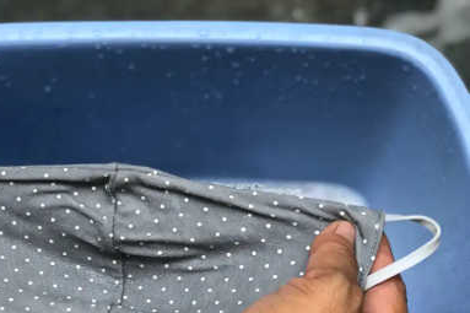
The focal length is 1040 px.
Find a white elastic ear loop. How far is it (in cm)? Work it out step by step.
Pixel: (412, 254)
Edges: (368, 289), (435, 220)
Apparent span = √((435 - 368)² + (289 - 220)²) = 96 px
Actual span ≈ 4.6 cm
Depth = focal length × actual span / apparent span = 1040 × 4.6 / 96 = 49.8 cm
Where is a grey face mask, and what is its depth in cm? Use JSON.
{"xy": [117, 263], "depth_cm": 54.6}
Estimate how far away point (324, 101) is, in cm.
64.0
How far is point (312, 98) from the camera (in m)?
0.639
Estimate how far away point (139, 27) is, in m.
0.603
